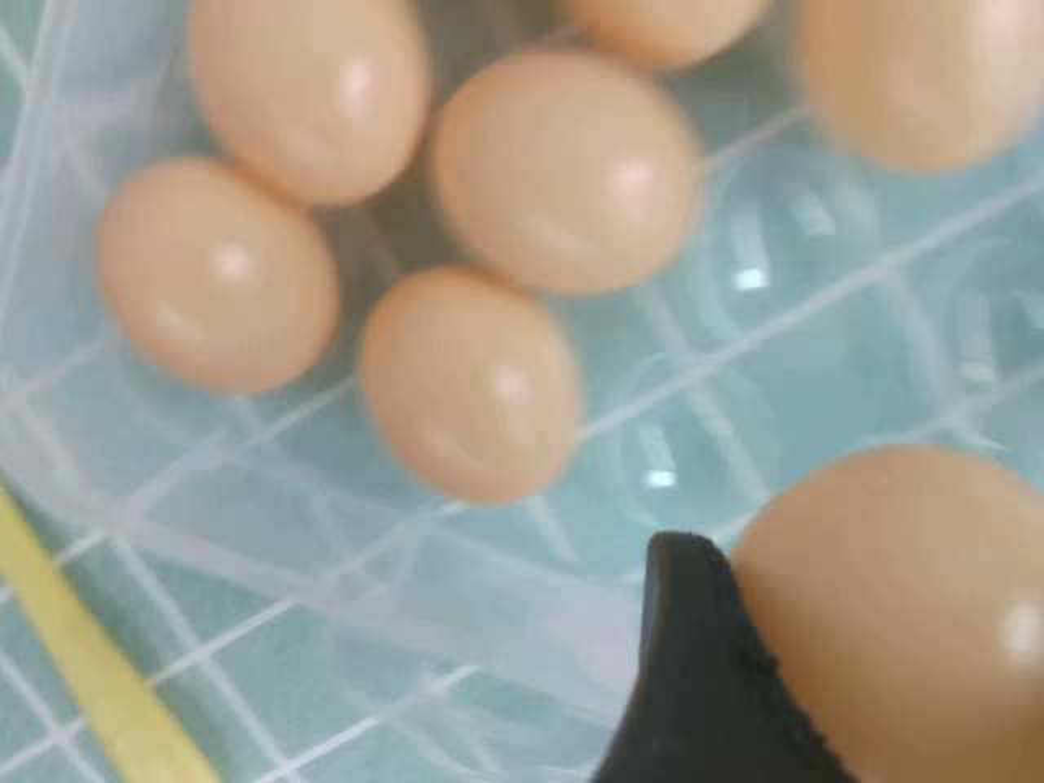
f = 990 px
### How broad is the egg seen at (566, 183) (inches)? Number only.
2.1

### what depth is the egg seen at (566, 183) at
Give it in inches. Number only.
7.2

